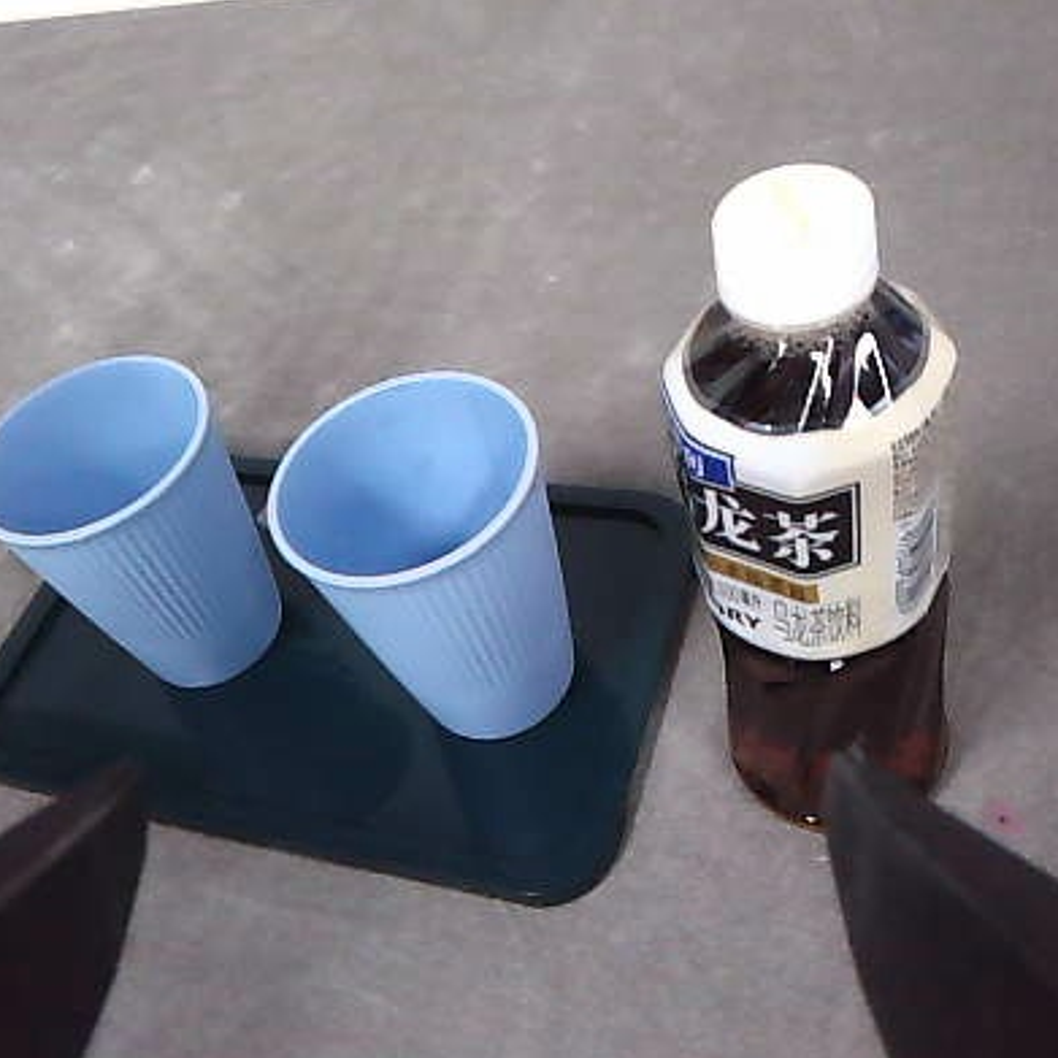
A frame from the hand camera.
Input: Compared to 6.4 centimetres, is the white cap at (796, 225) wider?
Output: no
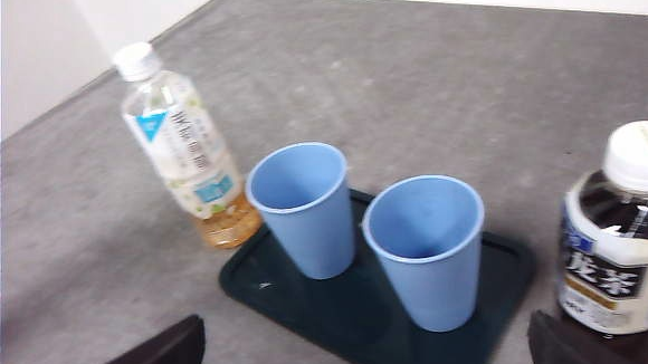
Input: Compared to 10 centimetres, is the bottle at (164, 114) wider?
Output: no
